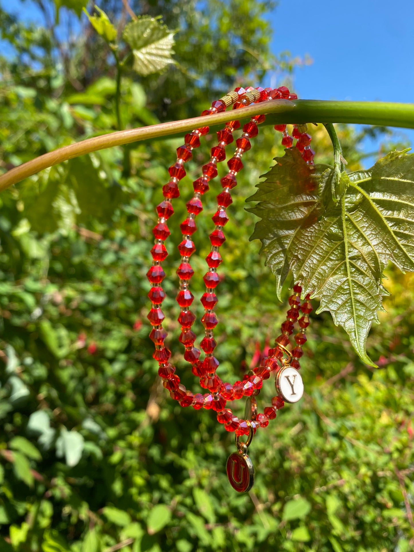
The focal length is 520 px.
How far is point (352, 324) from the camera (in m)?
0.16
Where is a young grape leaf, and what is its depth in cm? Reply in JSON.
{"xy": [149, 44], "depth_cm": 24.0}
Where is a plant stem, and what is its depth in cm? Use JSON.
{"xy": [335, 145], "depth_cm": 15.7}
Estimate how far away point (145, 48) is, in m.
0.24
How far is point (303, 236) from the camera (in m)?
0.17
